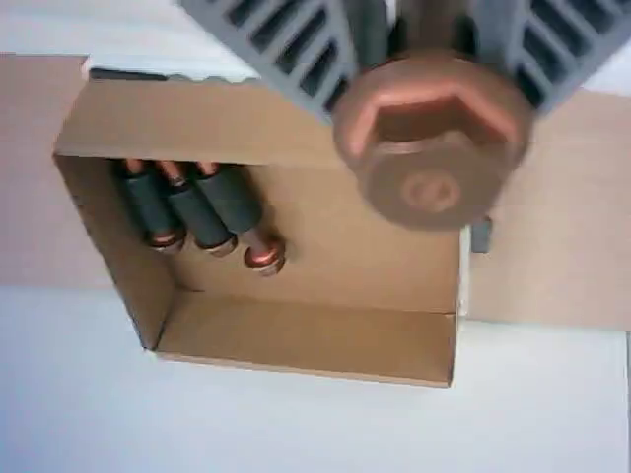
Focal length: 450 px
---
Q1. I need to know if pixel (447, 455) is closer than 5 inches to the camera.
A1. No.

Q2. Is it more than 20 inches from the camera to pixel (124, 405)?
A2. No.

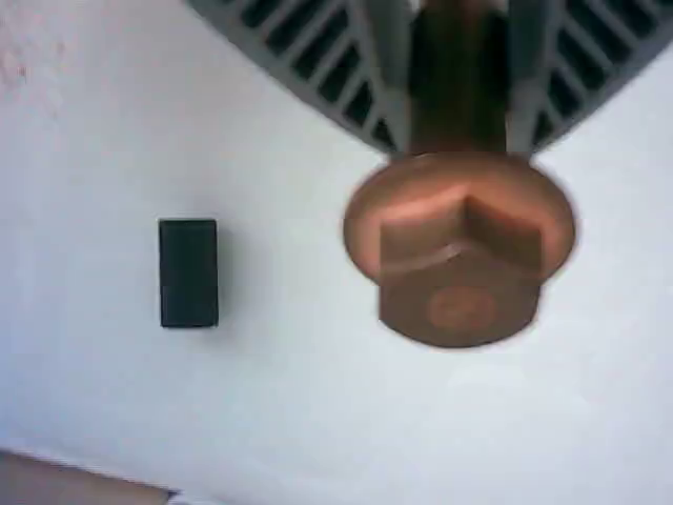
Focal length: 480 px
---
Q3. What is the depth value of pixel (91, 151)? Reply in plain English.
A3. Somewhere near 10.7 inches.

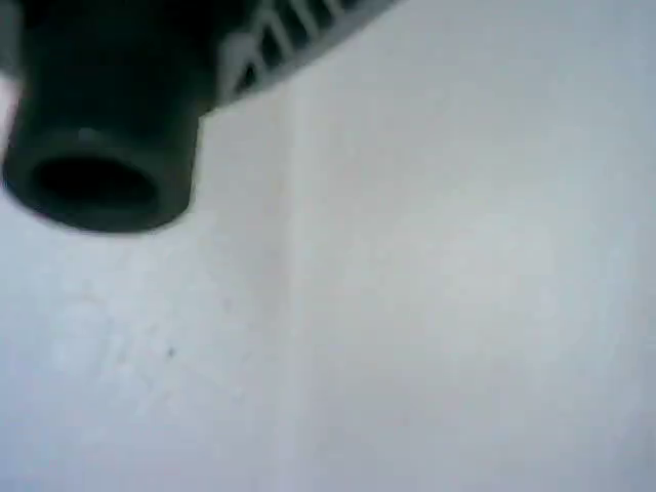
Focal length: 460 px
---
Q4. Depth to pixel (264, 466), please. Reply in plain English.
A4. I'd estimate 8.6 inches.

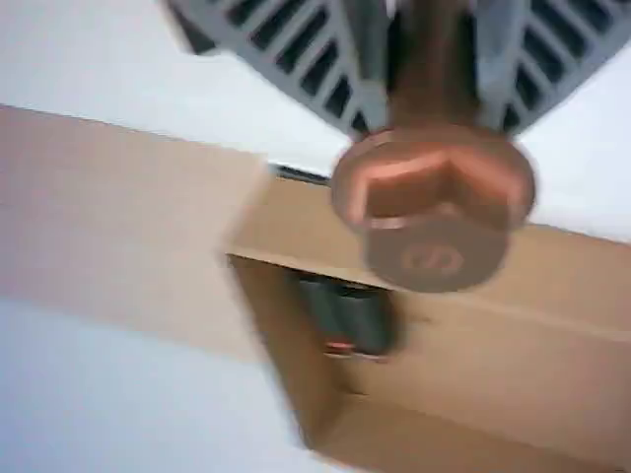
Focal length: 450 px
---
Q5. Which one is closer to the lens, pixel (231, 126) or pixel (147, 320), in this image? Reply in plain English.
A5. Pixel (147, 320) is nearer.

